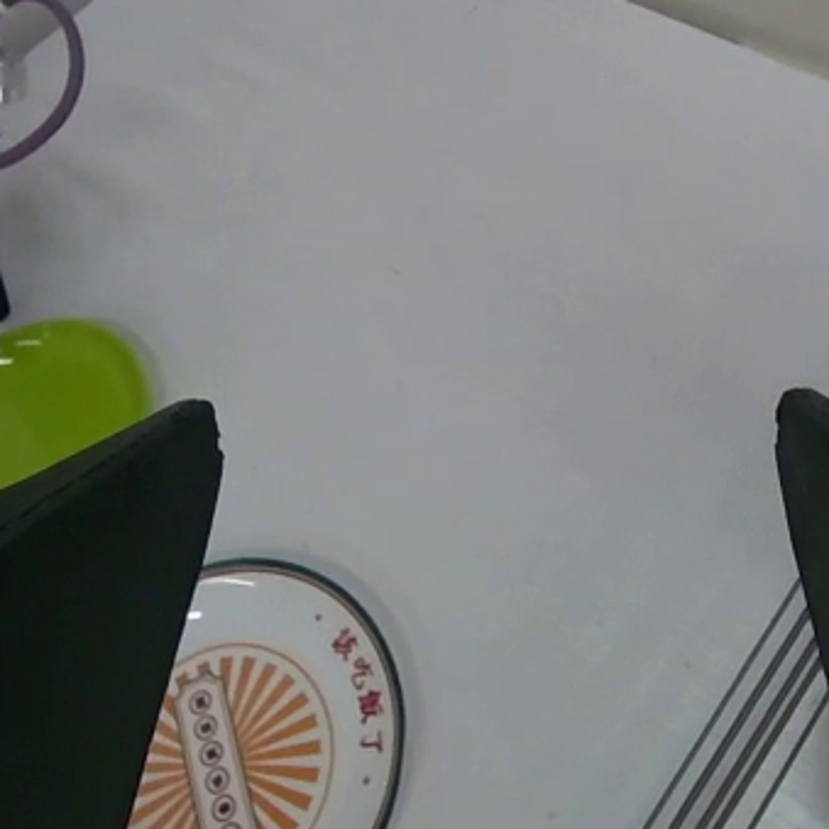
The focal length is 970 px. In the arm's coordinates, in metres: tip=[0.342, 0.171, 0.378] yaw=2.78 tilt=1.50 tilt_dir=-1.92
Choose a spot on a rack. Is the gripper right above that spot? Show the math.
Rack: at (756, 786)
Where the gripper would land: (609, 787)
Error right in the image ≈ 0.065 m
Error up in the image ≈ -0.001 m
Image right, in the arm's axes = (cos(yaw), sin(yaw)) = (cos(2.78), sin(2.78)) = (-0.935, 0.354)
Image up, in the arm's axes = (-sin(yaw), cos(yaw)) = (-0.354, -0.935)
Move = error right * image right + error up * image up = 0.065 * (-0.935, 0.354) + (-0.001) * (-0.354, -0.935) = (-0.060, 0.024) m
New position = tip + move = (0.342, 0.171) + (-0.060, 0.024) = (0.282, 0.195) m
Distance to move = sqrt((-0.060)^2 + 0.024^2) = 0.065 m
Lined up (within 0.02 m)? 0.065 >= 0.02, so no
